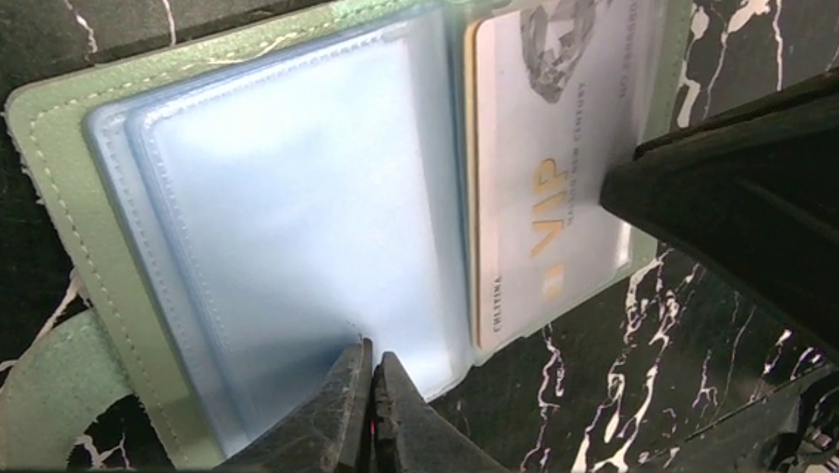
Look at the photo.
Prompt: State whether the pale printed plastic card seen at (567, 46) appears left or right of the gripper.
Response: To reach the pale printed plastic card seen at (567, 46), the hand has to go right.

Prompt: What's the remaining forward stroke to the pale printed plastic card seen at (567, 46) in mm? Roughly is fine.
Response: The approach-axis offset between the TCP and the pale printed plastic card seen at (567, 46) is 53 mm.

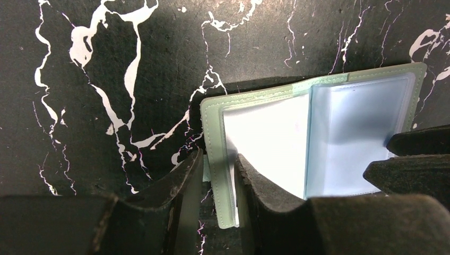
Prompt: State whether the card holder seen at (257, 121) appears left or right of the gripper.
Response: To reach the card holder seen at (257, 121), the hand has to go right.

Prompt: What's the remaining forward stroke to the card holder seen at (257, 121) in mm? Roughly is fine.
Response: The approach-axis offset between the TCP and the card holder seen at (257, 121) is 17 mm.

